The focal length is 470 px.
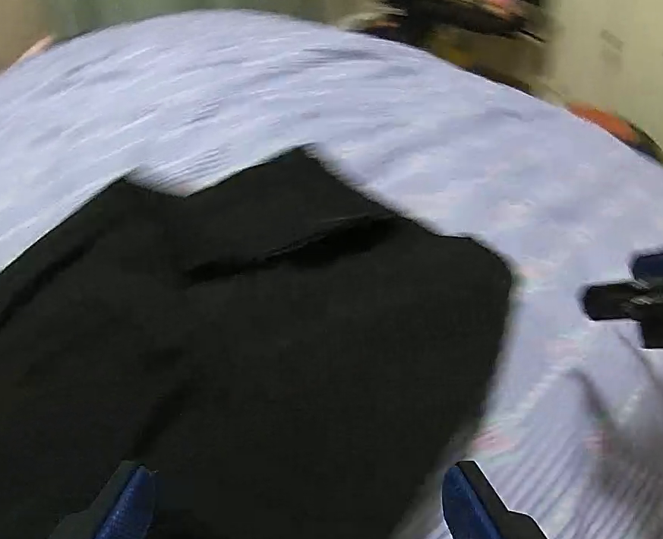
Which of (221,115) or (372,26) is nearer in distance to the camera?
(221,115)

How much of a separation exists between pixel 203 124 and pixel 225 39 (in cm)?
40.8

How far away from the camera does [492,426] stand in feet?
0.672

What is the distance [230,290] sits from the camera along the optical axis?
24.8 centimetres

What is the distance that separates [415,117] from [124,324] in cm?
36.8

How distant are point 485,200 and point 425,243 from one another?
10.6 centimetres

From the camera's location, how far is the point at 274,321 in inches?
9.07

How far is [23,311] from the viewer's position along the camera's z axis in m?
0.237

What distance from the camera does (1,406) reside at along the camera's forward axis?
18.3cm

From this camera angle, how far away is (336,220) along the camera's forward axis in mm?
296

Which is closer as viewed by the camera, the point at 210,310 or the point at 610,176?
the point at 210,310

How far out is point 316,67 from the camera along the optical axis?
1.971 ft

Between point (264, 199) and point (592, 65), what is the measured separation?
6.619 ft

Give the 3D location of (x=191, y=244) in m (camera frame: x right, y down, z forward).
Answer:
(-0.085, -0.017, 0.277)

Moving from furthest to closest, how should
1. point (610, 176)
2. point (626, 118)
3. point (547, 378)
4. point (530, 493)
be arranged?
point (626, 118) → point (610, 176) → point (547, 378) → point (530, 493)

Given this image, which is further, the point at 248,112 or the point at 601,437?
the point at 248,112

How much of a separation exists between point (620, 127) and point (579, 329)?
1505 mm

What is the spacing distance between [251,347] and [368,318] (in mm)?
59

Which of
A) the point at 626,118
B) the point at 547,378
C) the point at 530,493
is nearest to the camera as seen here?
the point at 530,493

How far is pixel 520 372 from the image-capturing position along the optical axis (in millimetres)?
230

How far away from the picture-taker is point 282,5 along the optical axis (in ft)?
6.902

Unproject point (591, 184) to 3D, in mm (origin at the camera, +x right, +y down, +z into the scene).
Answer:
(258, -93, 410)

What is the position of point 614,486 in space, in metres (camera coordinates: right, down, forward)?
(0.139, 0.097, 0.177)
